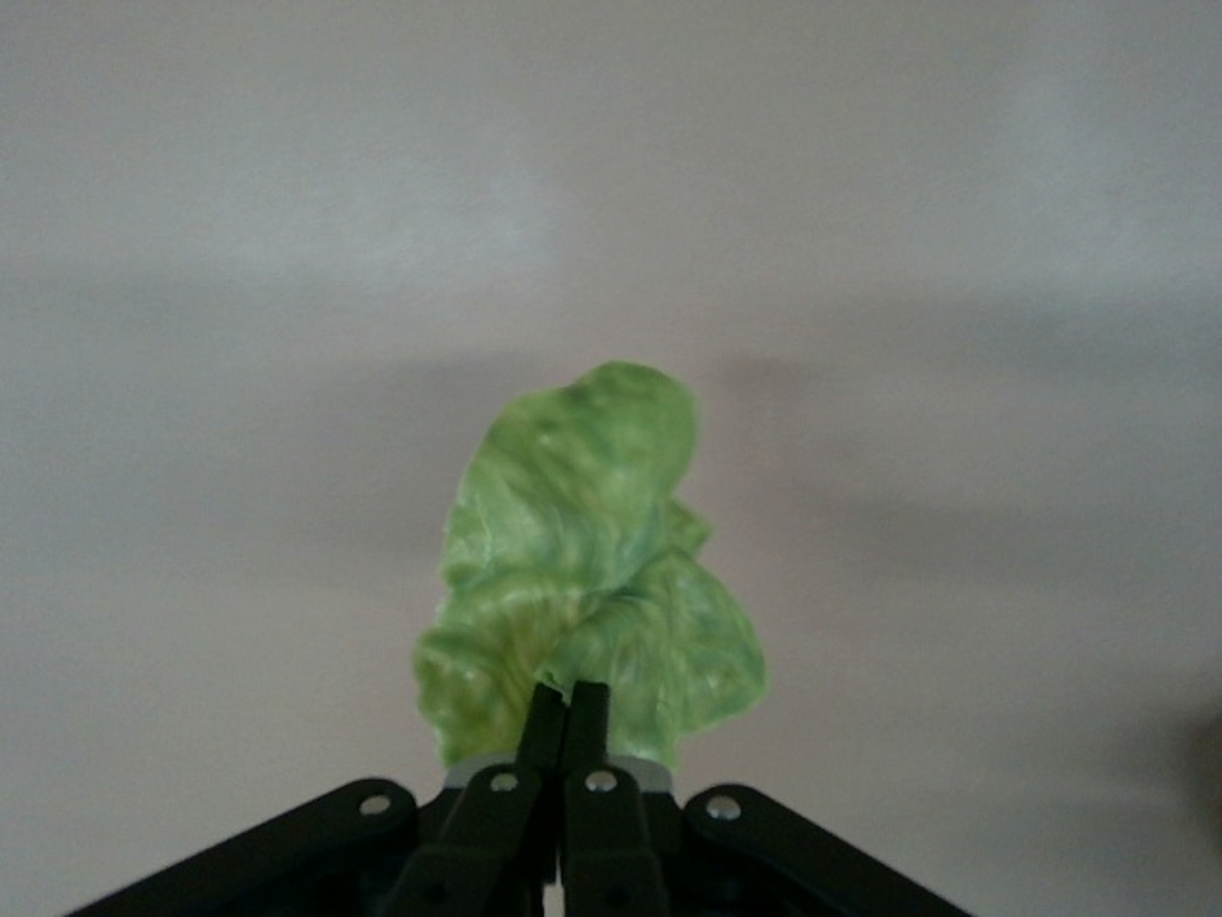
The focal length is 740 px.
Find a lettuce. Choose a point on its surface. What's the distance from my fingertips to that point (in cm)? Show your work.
Where the fingertips would meet: at (570, 746), depth ≈ 16.4 cm
Lettuce: at (581, 553), depth ≈ 16.6 cm
Ahead = object depth - fingertip depth = 16.6 - 16.4 = 0.2 cm
Right of the fingertips ≈ 0.2 cm
Down from the fingertips ≈ -4.3 cm
Straight-line distance = √(ahead² + right² + down²) = √(0.2² + 0.2² + (-4.3)²) = 4.3 cm
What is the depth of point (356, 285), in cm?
33.9
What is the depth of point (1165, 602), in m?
0.333
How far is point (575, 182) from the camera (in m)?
0.318
